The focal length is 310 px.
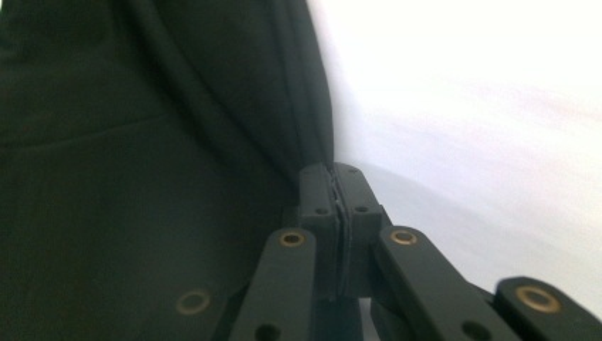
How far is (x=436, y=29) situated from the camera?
155 mm

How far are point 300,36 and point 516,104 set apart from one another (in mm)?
109

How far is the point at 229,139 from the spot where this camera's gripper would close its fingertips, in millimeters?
77

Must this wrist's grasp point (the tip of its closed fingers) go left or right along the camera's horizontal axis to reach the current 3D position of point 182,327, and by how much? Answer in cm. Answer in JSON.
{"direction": "left", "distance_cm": 2.8}

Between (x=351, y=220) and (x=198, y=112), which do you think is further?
(x=198, y=112)

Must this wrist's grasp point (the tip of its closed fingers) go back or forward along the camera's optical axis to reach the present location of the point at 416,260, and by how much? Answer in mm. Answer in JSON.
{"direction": "back", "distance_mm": 51}

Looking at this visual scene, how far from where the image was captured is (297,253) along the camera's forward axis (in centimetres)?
6.5

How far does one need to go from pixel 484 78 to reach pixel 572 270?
8.8 cm

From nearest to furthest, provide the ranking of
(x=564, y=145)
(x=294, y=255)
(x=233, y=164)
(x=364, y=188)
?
1. (x=294, y=255)
2. (x=364, y=188)
3. (x=564, y=145)
4. (x=233, y=164)

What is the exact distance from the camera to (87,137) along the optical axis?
179 millimetres

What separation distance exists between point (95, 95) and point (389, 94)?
171 mm

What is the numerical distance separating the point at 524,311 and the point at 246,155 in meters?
0.137

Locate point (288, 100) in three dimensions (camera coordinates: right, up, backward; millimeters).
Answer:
(-6, 37, -162)

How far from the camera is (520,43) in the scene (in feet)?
0.463

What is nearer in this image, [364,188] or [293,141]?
[364,188]

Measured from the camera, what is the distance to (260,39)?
16.9 cm

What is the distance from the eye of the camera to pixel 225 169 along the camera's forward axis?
0.550 feet

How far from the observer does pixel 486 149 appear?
13.8cm

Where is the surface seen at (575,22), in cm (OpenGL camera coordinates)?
(12.1, 6.5, -13.5)

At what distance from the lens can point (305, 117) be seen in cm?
15.7

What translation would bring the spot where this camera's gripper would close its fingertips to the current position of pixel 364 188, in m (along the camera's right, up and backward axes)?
(0.010, 0.001, 0.022)

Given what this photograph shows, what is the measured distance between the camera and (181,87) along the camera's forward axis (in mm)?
175

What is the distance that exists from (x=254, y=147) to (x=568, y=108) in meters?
0.144

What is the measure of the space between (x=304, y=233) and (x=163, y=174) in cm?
12.5

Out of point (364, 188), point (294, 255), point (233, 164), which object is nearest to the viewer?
point (294, 255)

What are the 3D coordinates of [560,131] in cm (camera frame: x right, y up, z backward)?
(11.0, 1.6, -12.9)

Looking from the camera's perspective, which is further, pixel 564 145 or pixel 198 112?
pixel 198 112
